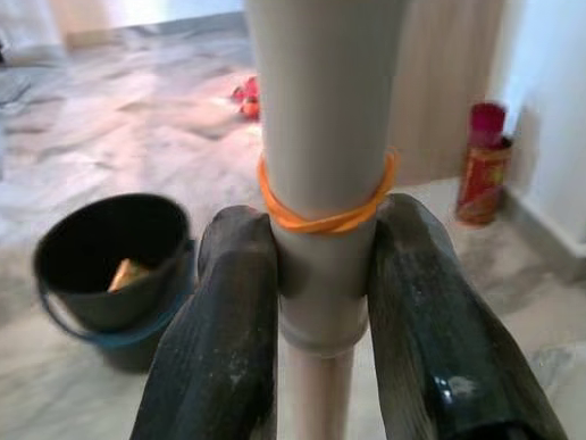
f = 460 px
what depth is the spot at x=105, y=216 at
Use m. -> 0.973
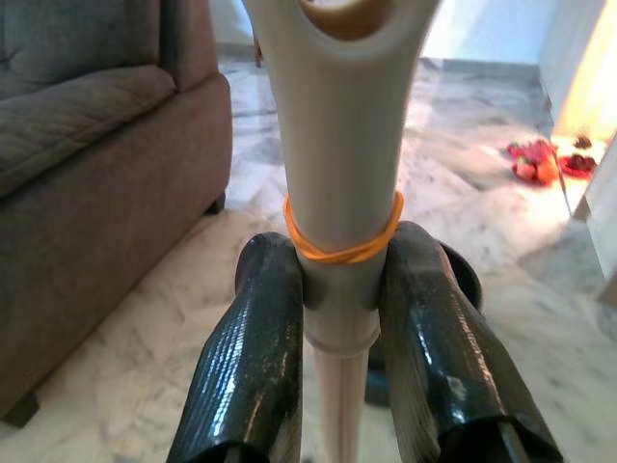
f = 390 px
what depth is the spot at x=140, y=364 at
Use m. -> 0.926
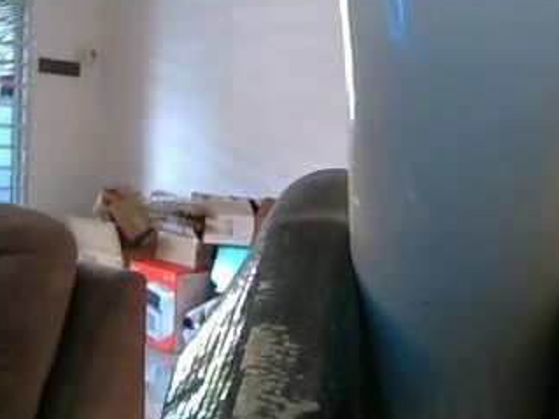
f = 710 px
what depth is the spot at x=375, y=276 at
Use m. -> 0.064
